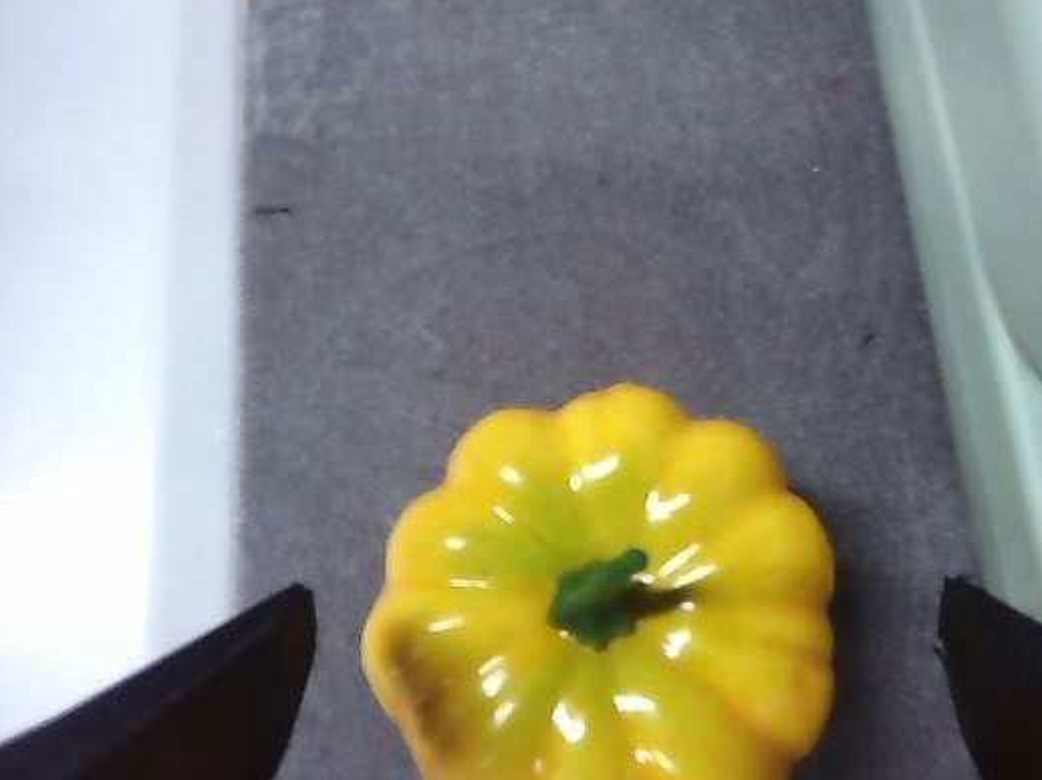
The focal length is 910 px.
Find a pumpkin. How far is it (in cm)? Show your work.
Location: (601, 619)
Edges: (389, 544), (823, 721)
Size in the image = √((823 − 389)² + (721 − 544)²) = 469 px
Physical size ≈ 7.2 cm
Distance from the camera = focal length × physical size ÷ size in the image = 910 × 7.2 ÷ 469 = 14.0 cm
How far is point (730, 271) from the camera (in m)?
0.213
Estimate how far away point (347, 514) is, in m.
0.197
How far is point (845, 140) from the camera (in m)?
0.222
